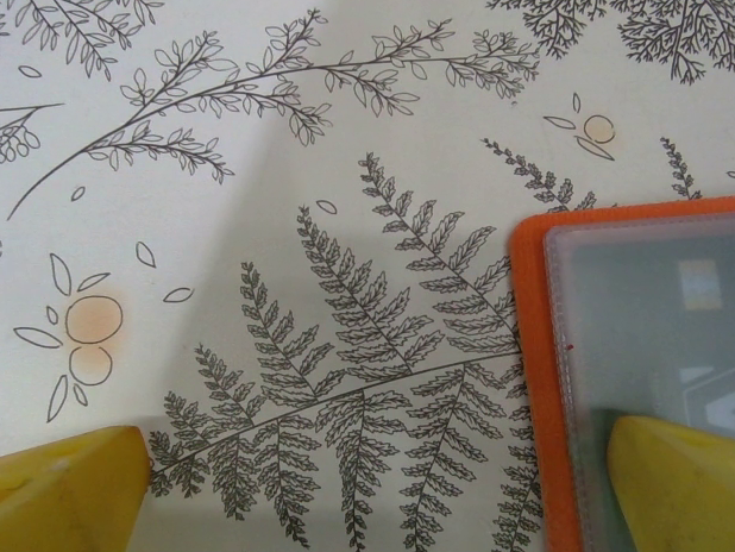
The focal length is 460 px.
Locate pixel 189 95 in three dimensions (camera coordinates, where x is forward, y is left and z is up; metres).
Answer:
(0.111, 0.043, 0.043)

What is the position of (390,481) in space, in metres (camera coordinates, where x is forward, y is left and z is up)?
(0.099, -0.005, -0.044)

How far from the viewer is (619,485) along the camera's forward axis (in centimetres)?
9.1

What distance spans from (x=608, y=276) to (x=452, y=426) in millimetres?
47

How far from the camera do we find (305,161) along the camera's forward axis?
10.9 cm

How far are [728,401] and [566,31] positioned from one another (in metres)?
0.09

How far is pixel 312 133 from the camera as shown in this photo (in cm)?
11.0

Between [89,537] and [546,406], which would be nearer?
[89,537]

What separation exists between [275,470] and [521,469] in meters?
0.05

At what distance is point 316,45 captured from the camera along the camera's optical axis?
113mm

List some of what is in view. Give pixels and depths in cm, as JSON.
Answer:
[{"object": "card holder", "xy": [529, 346], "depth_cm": 10.1}]

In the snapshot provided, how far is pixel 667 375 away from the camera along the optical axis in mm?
98

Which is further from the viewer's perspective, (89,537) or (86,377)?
(86,377)

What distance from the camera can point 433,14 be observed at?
115 mm

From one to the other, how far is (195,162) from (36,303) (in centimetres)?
4.8

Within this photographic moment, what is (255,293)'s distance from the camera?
105 millimetres

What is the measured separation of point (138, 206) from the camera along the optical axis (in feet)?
0.35
